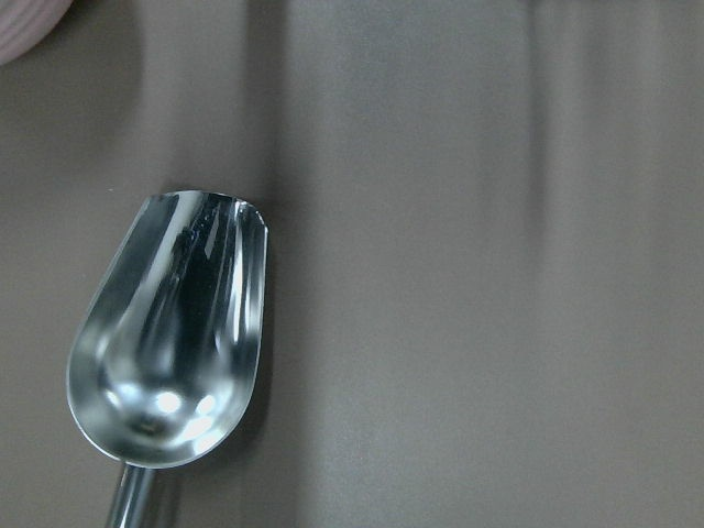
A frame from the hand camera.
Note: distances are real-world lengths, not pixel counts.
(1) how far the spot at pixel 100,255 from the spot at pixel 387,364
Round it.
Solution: about 18 cm
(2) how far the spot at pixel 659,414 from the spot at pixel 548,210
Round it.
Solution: about 14 cm
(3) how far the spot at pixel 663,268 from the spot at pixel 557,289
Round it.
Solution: about 6 cm
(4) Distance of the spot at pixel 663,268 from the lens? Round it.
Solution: about 29 cm
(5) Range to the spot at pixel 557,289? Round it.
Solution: about 29 cm
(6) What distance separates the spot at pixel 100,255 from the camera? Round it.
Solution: about 30 cm
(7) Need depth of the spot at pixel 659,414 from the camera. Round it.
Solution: about 30 cm
